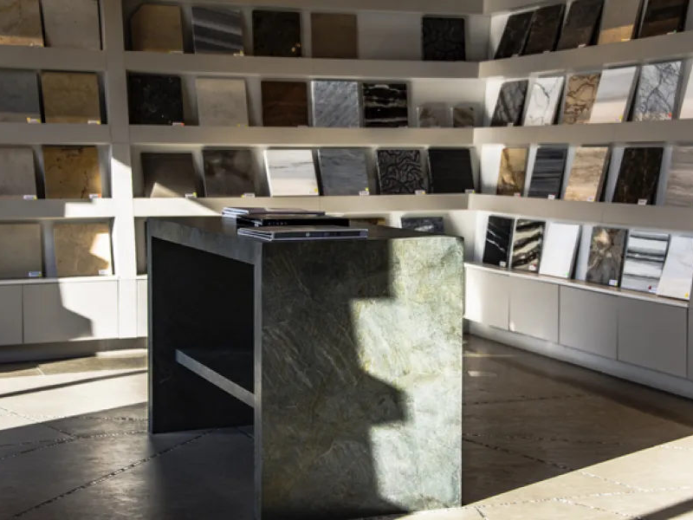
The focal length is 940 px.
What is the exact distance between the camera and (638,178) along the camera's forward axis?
597cm

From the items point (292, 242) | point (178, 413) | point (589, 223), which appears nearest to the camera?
point (292, 242)

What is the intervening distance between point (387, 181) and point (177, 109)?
1.68 meters

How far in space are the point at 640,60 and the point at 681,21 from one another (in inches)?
13.8

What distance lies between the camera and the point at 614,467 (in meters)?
4.17

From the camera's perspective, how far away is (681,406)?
5317 mm

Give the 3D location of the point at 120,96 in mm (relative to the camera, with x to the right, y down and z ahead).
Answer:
(-1561, -1130, 6487)

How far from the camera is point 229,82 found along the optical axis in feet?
22.4

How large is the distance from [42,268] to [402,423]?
394 cm

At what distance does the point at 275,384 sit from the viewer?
3.27m

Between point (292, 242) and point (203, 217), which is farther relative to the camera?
point (203, 217)

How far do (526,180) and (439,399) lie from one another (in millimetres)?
3801

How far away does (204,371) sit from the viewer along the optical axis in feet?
13.4

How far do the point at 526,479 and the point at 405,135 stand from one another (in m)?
3.71

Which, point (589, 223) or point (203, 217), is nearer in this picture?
point (203, 217)

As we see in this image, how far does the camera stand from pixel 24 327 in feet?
20.8

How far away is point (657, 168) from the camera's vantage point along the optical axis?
585 cm

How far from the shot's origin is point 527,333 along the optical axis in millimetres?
6687

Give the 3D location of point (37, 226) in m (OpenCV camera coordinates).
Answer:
(-2.14, -0.23, 6.50)

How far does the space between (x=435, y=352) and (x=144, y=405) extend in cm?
229

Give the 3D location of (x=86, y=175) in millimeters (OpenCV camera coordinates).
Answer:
(-1829, -593, 6587)

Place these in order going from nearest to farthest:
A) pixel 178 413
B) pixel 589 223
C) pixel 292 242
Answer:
pixel 292 242
pixel 178 413
pixel 589 223

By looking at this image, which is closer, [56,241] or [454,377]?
[454,377]
